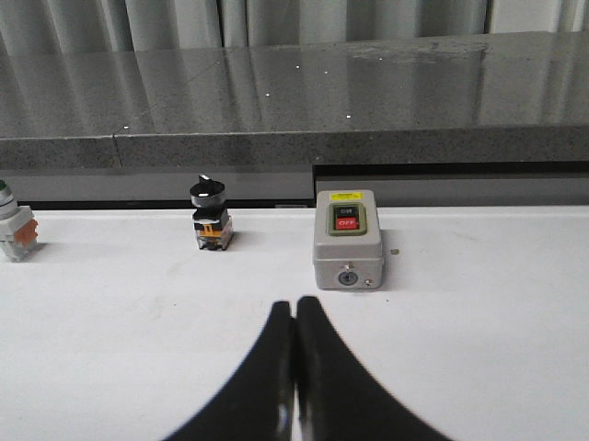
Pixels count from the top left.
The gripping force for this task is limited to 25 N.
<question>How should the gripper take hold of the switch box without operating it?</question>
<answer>It should grasp the box by its left and right sides and avoid pressing the buttons on its top face.</answer>
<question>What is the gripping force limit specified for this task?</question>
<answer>The gripping force limit is 25 N.</answer>
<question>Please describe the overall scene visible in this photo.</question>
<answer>Several small objects, including a box-shaped switch unit, stand in a row on a plain white surface. Behind them is a dark, glossy slab with a speckled edge, and a dark pointed shape, apparently part of the gripper, extends up from the bottom of the view.</answer>
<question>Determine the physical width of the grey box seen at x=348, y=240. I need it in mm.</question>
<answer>About 56 millimetres</answer>
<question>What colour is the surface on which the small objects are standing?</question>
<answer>The surface is white.</answer>
